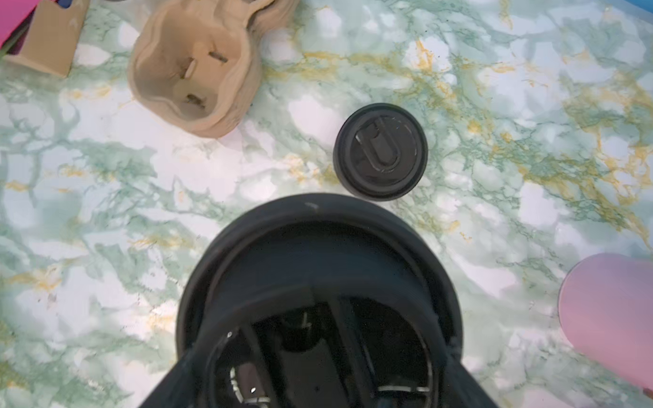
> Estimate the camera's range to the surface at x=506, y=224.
Approx. 34.9 centimeters.
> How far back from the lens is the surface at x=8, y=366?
Approx. 35.2 centimeters.
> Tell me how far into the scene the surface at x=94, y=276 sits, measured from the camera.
Approx. 35.0 centimeters.
